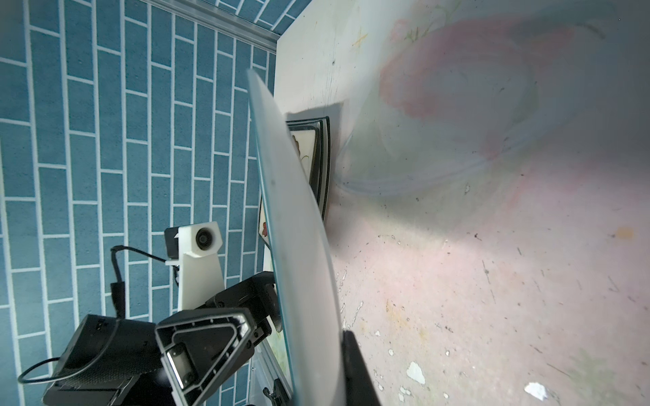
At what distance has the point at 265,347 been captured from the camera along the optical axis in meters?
0.609

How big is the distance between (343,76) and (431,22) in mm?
139

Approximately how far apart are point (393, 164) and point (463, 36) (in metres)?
0.117

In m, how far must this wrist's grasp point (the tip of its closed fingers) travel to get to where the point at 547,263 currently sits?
0.153

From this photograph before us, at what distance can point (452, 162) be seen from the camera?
0.656 feet

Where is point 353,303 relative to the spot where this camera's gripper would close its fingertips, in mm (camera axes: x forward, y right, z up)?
(217, 32, -65)

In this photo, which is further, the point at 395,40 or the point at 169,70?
the point at 169,70

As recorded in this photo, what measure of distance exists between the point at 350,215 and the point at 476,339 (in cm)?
18.5

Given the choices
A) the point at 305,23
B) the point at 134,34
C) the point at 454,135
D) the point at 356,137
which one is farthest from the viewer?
the point at 134,34

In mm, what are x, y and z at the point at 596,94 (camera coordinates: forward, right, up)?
(132, 153, 64)

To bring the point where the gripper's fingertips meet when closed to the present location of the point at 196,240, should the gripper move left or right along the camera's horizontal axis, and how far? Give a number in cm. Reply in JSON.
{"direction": "left", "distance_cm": 12.1}

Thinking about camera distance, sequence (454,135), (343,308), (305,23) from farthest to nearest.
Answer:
(305,23)
(343,308)
(454,135)

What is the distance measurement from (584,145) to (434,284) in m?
0.138

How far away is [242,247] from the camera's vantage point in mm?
650

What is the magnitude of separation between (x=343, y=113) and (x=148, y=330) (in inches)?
12.98

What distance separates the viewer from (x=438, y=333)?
211mm

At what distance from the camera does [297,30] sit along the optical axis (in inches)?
18.02

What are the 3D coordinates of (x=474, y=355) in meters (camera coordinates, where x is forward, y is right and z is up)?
(0.185, 0.116, -0.108)

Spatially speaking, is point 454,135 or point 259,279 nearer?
point 454,135

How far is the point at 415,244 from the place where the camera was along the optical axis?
232 mm

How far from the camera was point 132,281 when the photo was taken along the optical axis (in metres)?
0.525

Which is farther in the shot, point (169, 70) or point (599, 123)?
point (169, 70)

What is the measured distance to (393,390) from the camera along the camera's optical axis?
25.4 centimetres

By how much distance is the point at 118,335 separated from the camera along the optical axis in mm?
201

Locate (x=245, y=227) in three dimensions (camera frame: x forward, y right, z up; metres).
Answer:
(0.645, -0.240, -0.040)

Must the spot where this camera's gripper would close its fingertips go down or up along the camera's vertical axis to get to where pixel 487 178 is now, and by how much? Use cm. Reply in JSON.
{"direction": "up", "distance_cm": 7.5}

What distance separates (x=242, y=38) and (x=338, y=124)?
0.415 metres
